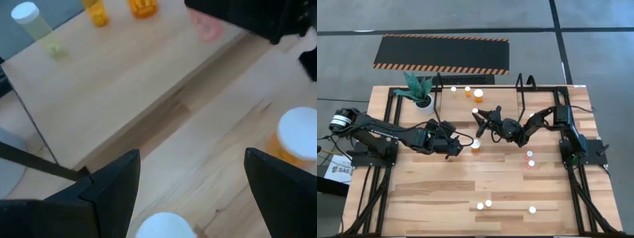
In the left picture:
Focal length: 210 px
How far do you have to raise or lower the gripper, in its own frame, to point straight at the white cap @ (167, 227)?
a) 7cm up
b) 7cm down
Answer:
b
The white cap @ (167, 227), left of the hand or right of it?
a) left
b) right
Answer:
a
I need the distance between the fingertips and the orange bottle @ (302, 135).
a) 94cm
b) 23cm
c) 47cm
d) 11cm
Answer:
d
